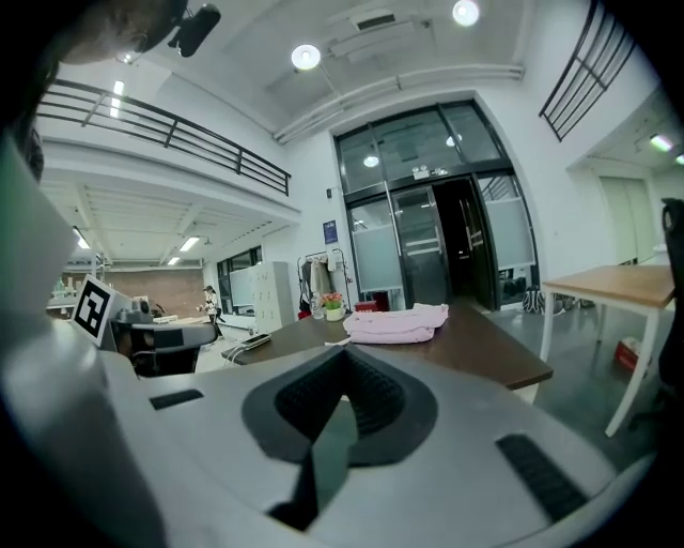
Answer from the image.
How far off is pixel (377,121) from whoever took this picture? In m, please. 3.02 m
How far off is pixel (450,254) from whoever took this picture? In m, please. 2.78 m
How far off is pixel (290,140) from whoever took this picture? In m, please. 3.59 m
How far off is pixel (340,297) from whoever took this picture? In m, please. 1.11 m
How far off is pixel (217,279) from whoever took this picture? In m, please. 5.73 m
